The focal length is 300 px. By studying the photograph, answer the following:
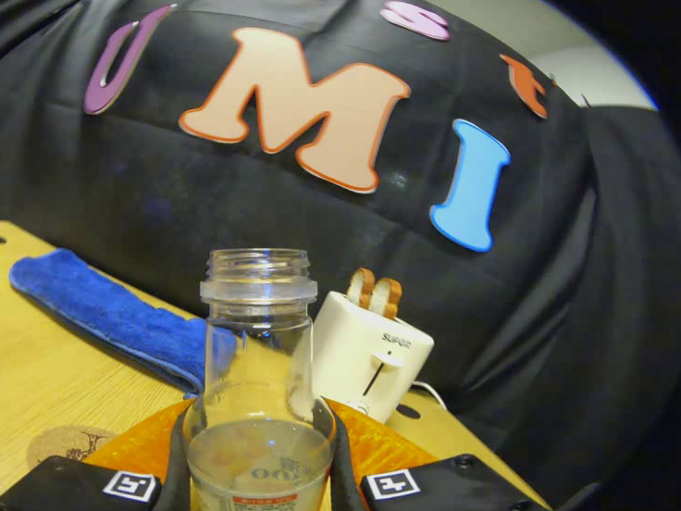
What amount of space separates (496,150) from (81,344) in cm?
86.6

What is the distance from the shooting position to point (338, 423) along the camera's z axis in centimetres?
10.7

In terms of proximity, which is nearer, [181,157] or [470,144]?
[181,157]

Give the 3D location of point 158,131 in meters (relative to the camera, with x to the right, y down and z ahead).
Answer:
(-0.328, -0.282, 0.443)

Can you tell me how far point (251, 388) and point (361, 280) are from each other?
0.337 metres

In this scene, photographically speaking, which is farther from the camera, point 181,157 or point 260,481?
point 181,157

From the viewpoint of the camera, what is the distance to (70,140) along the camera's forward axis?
0.383 meters

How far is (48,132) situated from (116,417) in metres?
0.695

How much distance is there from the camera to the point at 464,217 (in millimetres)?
572

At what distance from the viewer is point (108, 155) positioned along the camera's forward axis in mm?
426

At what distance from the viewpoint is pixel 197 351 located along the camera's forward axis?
1.022ft

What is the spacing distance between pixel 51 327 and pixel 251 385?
330mm

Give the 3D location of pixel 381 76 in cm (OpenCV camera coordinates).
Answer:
(11.7, -42.8, 52.5)

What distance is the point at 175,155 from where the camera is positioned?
17.97 inches

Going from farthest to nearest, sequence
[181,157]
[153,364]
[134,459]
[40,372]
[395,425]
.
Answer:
1. [181,157]
2. [395,425]
3. [153,364]
4. [40,372]
5. [134,459]

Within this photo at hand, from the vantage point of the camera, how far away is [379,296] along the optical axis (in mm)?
439

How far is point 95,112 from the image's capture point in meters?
0.388
